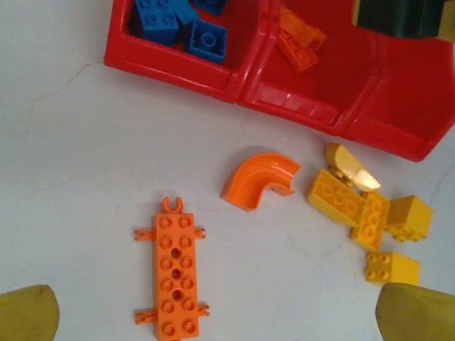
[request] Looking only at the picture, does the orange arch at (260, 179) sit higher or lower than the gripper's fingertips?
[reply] Higher
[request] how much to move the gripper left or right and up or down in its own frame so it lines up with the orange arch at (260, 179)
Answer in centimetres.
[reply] Right: 4.3 centimeters, down: 5.8 centimeters
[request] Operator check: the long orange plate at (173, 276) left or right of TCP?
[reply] Left
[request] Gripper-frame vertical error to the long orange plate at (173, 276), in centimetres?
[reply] Down: 10.4 centimeters
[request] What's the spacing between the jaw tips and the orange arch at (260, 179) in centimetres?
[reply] Approx. 21.8 centimeters
